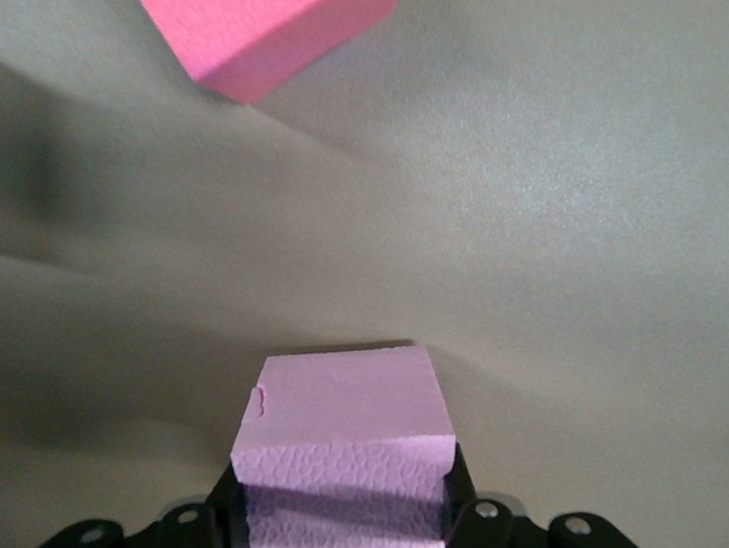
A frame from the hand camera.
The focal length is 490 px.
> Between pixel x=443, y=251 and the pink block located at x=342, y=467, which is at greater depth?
pixel x=443, y=251
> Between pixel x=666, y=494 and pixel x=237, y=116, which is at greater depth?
pixel x=666, y=494
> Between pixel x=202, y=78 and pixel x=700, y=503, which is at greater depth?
pixel x=700, y=503
